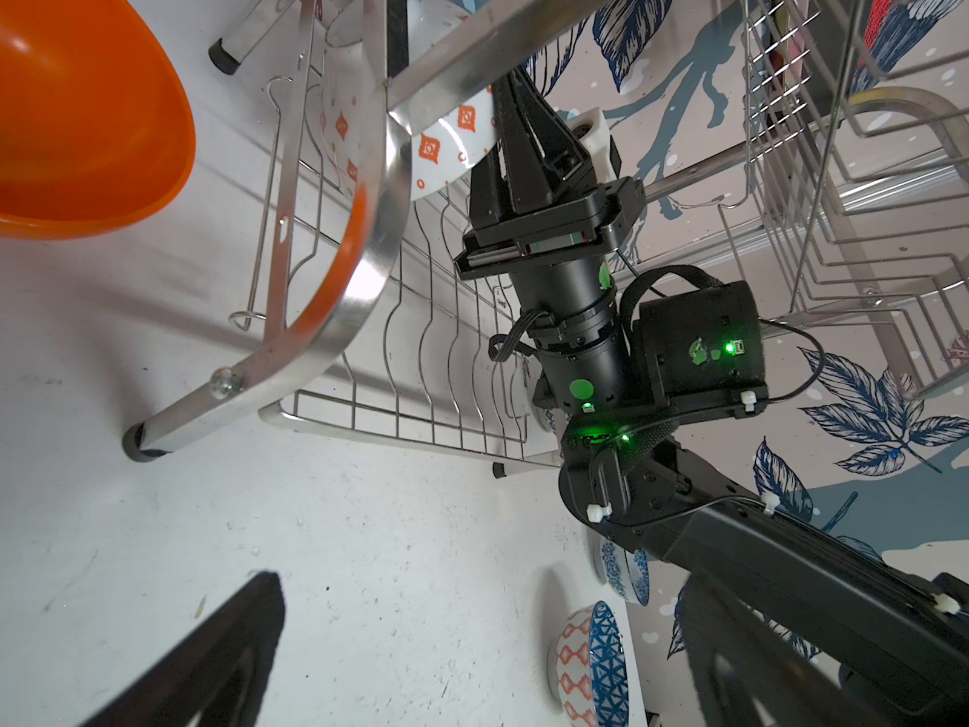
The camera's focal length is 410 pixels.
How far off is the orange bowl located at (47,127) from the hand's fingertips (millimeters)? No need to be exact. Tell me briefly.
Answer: Estimated at 221 millimeters.
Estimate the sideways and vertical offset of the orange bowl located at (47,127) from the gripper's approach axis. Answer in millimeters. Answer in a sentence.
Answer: It's 164 millimeters left and 90 millimeters up in the gripper's frame.
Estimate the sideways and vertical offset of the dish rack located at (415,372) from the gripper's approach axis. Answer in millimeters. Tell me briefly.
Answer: Go 51 millimeters left and 82 millimeters down.
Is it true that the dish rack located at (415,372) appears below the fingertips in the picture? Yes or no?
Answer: No.
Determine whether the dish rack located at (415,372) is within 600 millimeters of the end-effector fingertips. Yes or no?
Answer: yes
